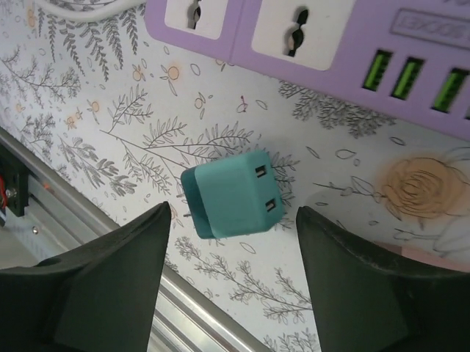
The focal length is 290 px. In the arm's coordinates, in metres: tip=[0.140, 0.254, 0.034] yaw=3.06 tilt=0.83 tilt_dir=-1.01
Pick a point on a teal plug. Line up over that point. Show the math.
Teal plug: at (231, 193)
Where the gripper would land: (233, 211)
Gap right in the image ≈ 0.003 m
Gap up in the image ≈ 0.012 m
Image right, in the arm's axes = (cos(yaw), sin(yaw)) = (cos(3.06), sin(3.06)) = (-0.997, 0.082)
Image up, in the arm's axes = (-sin(yaw), cos(yaw)) = (-0.082, -0.997)
Move = gap right * image right + gap up * image up = 0.003 * (-0.997, 0.082) + 0.012 * (-0.082, -0.997) = (-0.004, -0.012) m
Target = tip + move = (0.140, 0.254) + (-0.004, -0.012) = (0.136, 0.242) m
Distance to move = sqrt((-0.004)^2 + (-0.012)^2) = 0.013 m
Lined up before moving (within 0.02 m)? 0.013 < 0.02, so yes
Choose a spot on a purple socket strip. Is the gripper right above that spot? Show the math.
Purple socket strip: at (330, 36)
Where the gripper would land: (233, 211)
Gap right in the image ≈ 0.047 m
Gap up in the image ≈ 0.077 m
Image right, in the arm's axes = (cos(yaw), sin(yaw)) = (cos(3.06), sin(3.06)) = (-0.997, 0.082)
Image up, in the arm's axes = (-sin(yaw), cos(yaw)) = (-0.082, -0.997)
Move = gap right * image right + gap up * image up = 0.047 * (-0.997, 0.082) + 0.077 * (-0.082, -0.997) = (-0.053, -0.073) m
Target = tip + move = (0.140, 0.254) + (-0.053, -0.073) = (0.087, 0.181) m
Distance to move = sqrt((-0.053)^2 + (-0.073)^2) = 0.090 m
Lined up (within 0.02 m)? 0.090 >= 0.02, so no
